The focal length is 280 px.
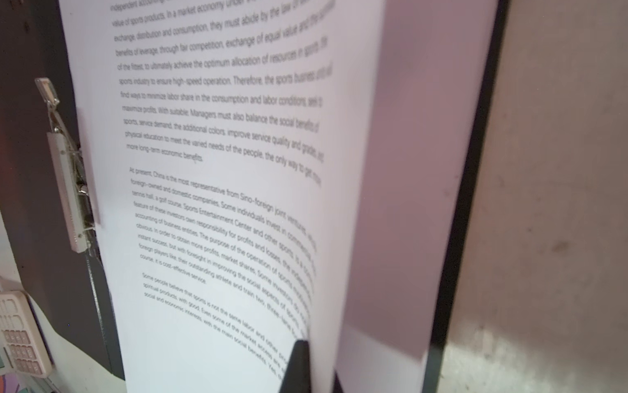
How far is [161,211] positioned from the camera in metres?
0.157

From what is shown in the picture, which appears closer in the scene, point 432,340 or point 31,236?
point 432,340

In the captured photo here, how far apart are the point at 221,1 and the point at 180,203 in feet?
0.304

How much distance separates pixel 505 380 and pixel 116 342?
27.5cm

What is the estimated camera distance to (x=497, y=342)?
0.288ft

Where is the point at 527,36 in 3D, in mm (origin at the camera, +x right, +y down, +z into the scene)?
(52, -37, 69)

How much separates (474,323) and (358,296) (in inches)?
1.52

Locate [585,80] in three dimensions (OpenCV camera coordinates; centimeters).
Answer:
(6.3, -2.5, 6.6)

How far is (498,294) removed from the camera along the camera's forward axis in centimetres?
8.5

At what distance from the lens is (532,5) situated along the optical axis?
6.7 centimetres

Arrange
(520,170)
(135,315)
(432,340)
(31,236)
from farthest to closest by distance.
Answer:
(31,236), (135,315), (432,340), (520,170)

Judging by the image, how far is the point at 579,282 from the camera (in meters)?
0.075

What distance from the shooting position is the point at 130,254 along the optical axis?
18.4 centimetres

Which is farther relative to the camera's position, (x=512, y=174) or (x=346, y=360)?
(x=346, y=360)

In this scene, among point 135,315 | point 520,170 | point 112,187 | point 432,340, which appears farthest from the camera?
point 135,315

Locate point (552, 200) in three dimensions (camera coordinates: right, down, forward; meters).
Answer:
(0.062, 0.001, 0.074)

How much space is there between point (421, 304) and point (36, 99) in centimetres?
28.0

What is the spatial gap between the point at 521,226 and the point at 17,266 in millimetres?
519

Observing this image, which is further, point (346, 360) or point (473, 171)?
point (346, 360)

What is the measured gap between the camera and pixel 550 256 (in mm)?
77

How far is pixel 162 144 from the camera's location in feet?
0.470

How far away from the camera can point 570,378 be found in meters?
0.081

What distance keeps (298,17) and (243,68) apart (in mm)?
30
